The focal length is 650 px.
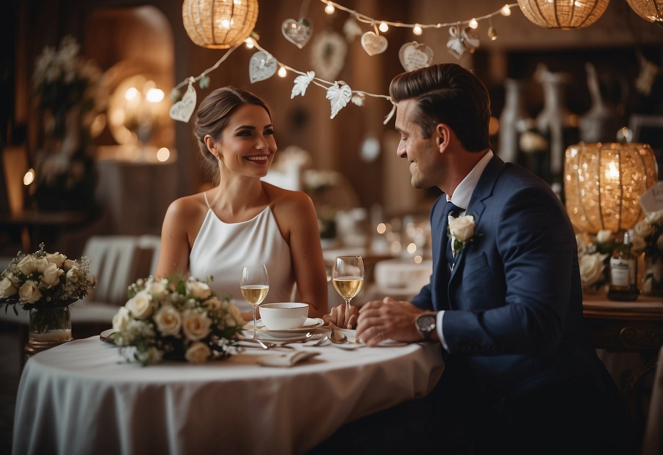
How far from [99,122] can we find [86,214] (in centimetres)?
165

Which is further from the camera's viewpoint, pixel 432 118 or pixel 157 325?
pixel 432 118

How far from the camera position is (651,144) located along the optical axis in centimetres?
612

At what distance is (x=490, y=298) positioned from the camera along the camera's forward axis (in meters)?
1.95

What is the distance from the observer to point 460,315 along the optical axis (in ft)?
6.01

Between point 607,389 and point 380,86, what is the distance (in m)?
8.07

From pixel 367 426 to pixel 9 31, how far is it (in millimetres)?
6326

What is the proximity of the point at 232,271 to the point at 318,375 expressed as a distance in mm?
1292

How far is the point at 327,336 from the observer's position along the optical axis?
2.04 meters

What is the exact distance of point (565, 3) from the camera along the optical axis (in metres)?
2.44

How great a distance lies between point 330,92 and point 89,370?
138cm

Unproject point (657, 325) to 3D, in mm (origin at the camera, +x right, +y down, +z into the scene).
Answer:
(1251, 377, 2492)

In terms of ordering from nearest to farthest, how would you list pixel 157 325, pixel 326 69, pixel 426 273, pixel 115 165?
1. pixel 157 325
2. pixel 426 273
3. pixel 115 165
4. pixel 326 69

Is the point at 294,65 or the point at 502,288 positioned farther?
the point at 294,65

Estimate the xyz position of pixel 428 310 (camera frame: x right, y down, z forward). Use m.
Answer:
(0.32, 0.27, 2.11)

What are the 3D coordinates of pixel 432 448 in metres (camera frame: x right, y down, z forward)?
(0.32, 0.69, 2.03)

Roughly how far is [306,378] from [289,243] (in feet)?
4.25

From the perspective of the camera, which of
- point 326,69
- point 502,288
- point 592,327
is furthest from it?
point 326,69

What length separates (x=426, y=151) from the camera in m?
2.11

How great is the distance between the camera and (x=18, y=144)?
22.0 ft

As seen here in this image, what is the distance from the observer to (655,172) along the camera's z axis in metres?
2.89

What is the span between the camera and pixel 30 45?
6809mm

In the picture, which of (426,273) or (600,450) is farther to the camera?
(426,273)
